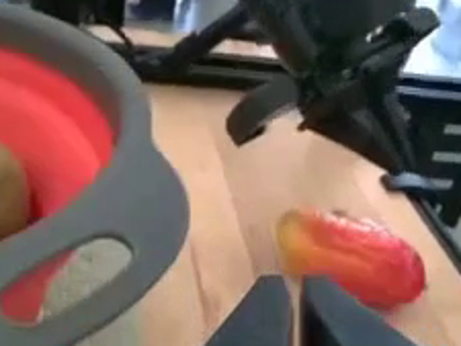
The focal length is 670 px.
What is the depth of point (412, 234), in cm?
61.3
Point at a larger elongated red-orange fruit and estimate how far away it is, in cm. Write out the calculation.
Location: (334, 246)
Edge pixels: (276, 226), (425, 284)
Size in the image = √((425 − 276)² + (284 − 226)²) = 160 px
Real size ≈ 12.1 cm
Distance = focal length × real size / size in the image = 670 × 12.1 / 160 = 50.7 cm
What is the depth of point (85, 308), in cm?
13.1
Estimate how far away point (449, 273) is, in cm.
56.5
